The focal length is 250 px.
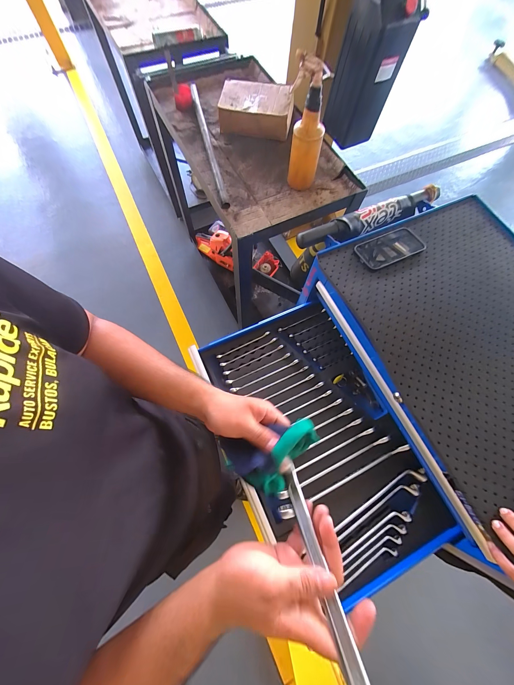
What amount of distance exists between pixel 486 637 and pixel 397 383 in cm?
162.8

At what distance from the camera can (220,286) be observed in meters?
1.64

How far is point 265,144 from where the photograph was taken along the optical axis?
0.93 meters

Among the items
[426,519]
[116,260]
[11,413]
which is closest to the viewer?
[11,413]

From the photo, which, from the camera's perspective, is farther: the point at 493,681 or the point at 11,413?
the point at 493,681

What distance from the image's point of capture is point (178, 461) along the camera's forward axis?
0.37m

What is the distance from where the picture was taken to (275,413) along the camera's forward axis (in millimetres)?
347

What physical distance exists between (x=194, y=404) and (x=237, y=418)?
0.07 meters

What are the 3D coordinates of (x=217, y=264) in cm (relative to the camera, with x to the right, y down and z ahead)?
(-25.4, -50.5, 162.4)

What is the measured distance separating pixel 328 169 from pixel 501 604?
204.9cm

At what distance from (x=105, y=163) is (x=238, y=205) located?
202.1 cm

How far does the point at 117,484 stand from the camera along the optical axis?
0.802 ft

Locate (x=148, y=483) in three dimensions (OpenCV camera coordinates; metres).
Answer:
(-0.124, 0.161, 0.286)

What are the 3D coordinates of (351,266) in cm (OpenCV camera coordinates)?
(20.2, -16.3, 53.5)

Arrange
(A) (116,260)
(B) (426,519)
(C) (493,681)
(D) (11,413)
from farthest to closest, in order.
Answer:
(A) (116,260), (C) (493,681), (B) (426,519), (D) (11,413)

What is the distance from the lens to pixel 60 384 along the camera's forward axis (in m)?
0.21

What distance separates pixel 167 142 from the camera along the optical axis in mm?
1153

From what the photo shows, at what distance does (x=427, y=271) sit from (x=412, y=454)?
39.6 cm

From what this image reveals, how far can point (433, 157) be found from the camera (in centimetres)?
208.9

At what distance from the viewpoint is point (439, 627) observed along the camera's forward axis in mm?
1207

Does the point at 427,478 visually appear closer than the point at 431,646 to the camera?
Yes

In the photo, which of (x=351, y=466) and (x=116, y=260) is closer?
(x=351, y=466)

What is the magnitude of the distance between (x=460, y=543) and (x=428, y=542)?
0.189ft
